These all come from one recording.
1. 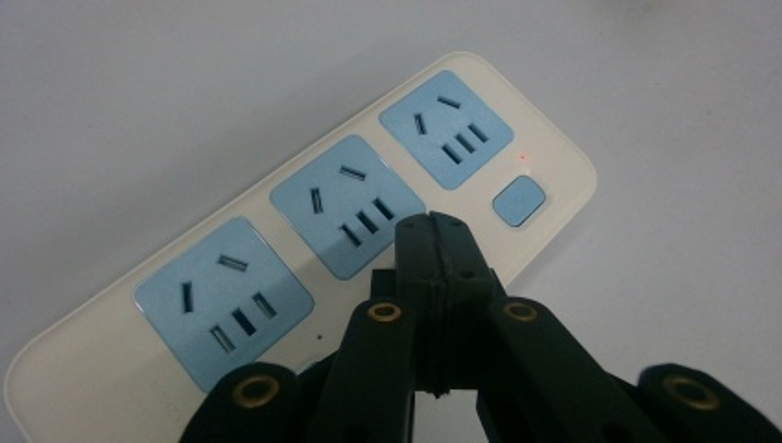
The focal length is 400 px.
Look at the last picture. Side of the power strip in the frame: left.
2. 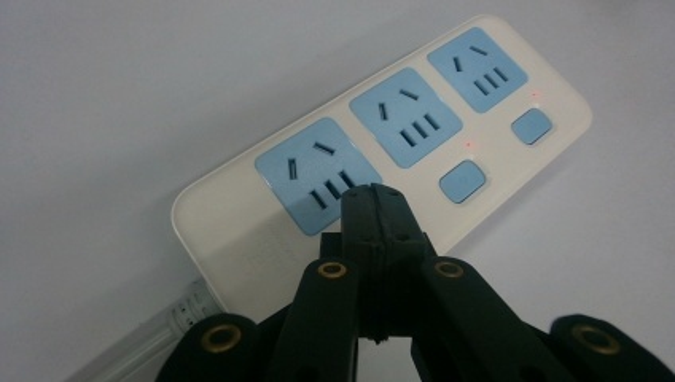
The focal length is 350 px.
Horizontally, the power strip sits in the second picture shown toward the right.
